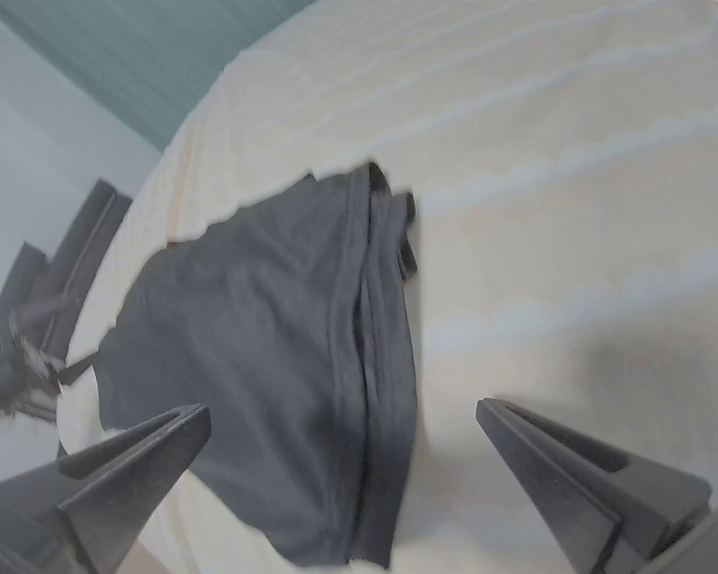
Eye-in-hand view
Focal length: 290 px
The spot at (277, 369) sits 14 cm from the camera.
The spot at (513, 504) appears at a camera distance of 8 cm.
The spot at (194, 399) appears at a camera distance of 15 cm.
The estimated depth of the spot at (332, 154) from the camera is 23 cm.
The 3D distance between the spot at (332, 154) and the spot at (513, 504) comes to 25 cm.
From the lens, the spot at (171, 133) is about 171 cm away.
From the lens, the spot at (270, 482) is about 12 cm away.
